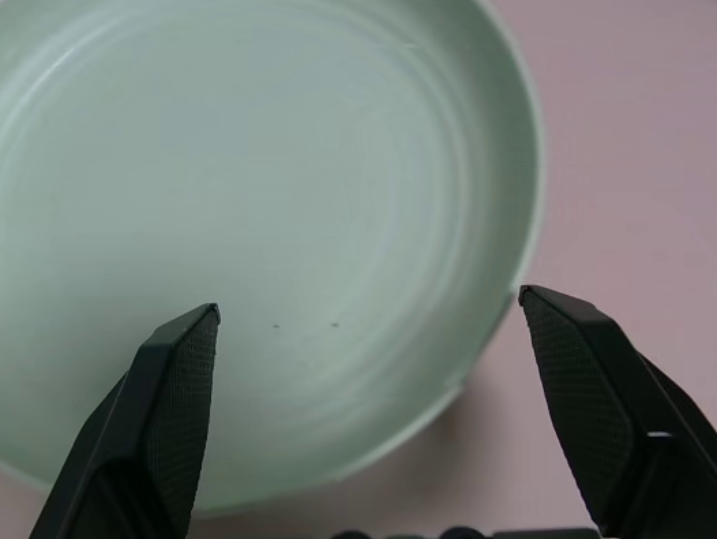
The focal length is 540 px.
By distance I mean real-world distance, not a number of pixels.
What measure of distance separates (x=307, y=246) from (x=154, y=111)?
0.076 meters

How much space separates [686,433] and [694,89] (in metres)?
0.148

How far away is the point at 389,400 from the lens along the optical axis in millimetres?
148

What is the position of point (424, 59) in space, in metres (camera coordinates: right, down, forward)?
(0.022, -0.070, 0.183)

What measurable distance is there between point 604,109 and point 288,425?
0.464 feet

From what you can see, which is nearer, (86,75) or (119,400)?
(119,400)

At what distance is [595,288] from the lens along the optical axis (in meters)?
0.158

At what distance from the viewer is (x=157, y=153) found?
0.179 metres

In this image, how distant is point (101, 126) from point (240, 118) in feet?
0.163

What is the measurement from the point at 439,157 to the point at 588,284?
0.059m

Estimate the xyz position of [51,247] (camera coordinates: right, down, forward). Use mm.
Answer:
(-100, -7, 168)

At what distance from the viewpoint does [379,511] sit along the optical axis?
0.139 meters

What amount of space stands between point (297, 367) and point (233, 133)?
8.3 cm

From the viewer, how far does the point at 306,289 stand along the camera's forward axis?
0.161 m

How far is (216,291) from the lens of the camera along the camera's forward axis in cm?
16.1

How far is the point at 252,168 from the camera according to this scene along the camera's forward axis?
0.176 meters

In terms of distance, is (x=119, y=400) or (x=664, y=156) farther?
(x=664, y=156)

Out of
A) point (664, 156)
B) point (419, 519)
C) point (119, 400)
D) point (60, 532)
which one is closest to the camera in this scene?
point (60, 532)

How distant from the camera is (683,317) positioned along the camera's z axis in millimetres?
155

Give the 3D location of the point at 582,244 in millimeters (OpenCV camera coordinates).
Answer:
(67, -7, 163)

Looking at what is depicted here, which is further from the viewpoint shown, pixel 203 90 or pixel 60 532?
pixel 203 90

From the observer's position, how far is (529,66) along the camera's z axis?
186mm

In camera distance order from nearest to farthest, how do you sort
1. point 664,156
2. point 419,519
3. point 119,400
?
point 119,400 < point 419,519 < point 664,156
